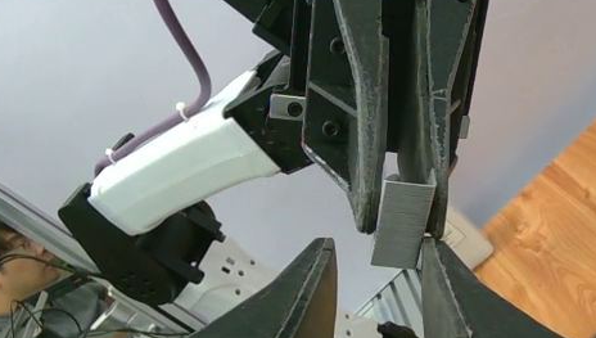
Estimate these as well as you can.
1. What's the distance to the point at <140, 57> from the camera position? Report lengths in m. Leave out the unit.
0.736
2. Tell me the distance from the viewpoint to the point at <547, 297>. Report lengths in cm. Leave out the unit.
60.5
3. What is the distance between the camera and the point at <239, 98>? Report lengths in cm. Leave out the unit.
35.2
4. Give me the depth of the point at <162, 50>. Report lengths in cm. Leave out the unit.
73.4
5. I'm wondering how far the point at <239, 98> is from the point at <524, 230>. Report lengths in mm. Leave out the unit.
517
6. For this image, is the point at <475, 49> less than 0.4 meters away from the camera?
Yes.
